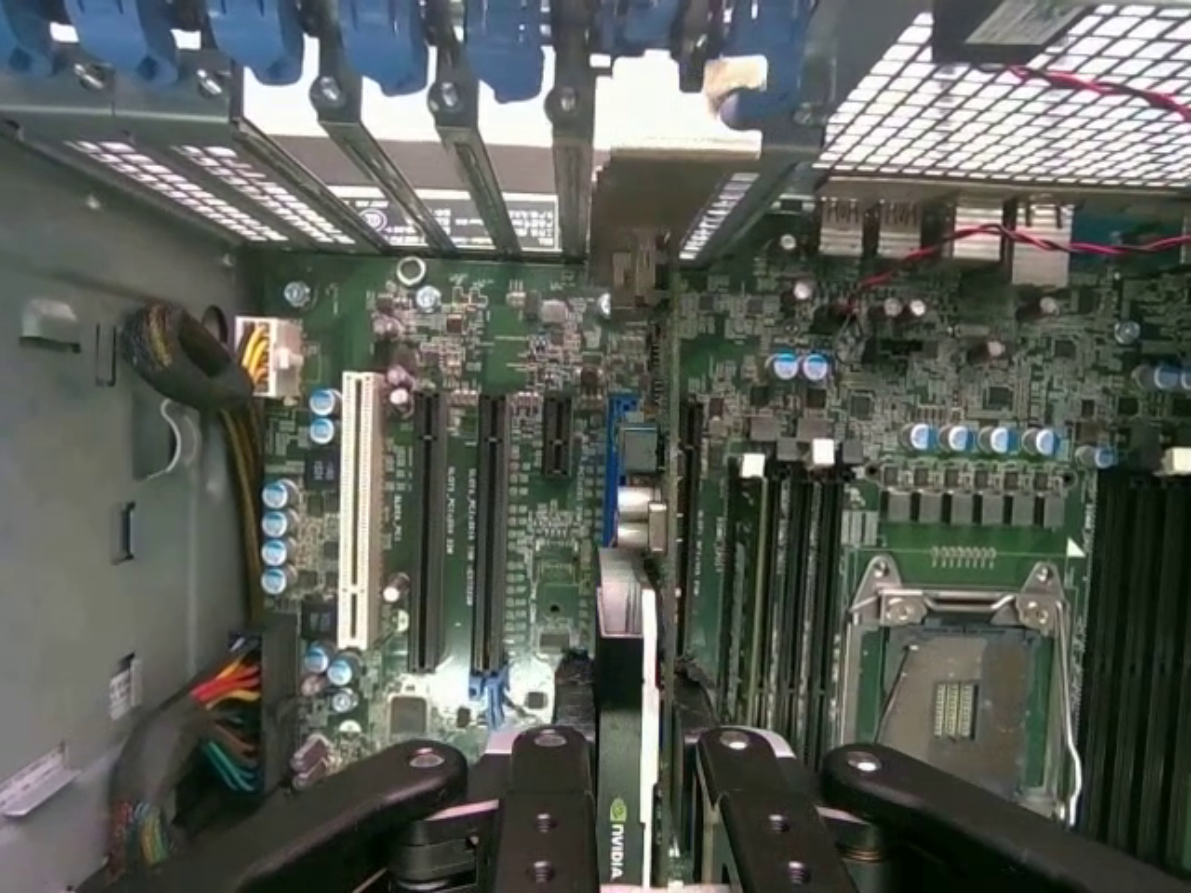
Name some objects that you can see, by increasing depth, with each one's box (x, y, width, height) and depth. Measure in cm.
1. blue plastic clip: [722, 0, 89, 130], 11.1 cm
2. blue plastic clip: [65, 0, 114, 86], 11.3 cm
3. blue plastic clip: [339, 0, 89, 95], 11.3 cm
4. blue plastic clip: [465, 0, 78, 102], 11.4 cm
5. white PCI slot: [337, 372, 46, 277], 22.5 cm
6. blue silver capacitor: [309, 417, 28, 29], 22.8 cm
7. blue silver capacitor: [307, 389, 34, 28], 22.8 cm
8. blue silver capacitor: [261, 478, 39, 32], 22.9 cm
9. blue silver capacitor: [261, 510, 39, 28], 22.9 cm
10. blue silver capacitor: [800, 352, 32, 31], 22.9 cm
11. black RAM slot: [542, 396, 31, 82], 22.9 cm
12. blue silver capacitor: [261, 566, 37, 29], 23.0 cm
13. black PCIe slot: [677, 400, 26, 255], 23.0 cm
14. blue silver capacitor: [303, 642, 30, 31], 23.2 cm
15. blue silver capacitor: [899, 422, 37, 30], 23.2 cm
16. blue silver capacitor: [1022, 428, 37, 30], 23.3 cm
17. black PCIe slot: [471, 394, 37, 279], 23.3 cm
18. black RAM slot: [408, 393, 39, 280], 23.7 cm

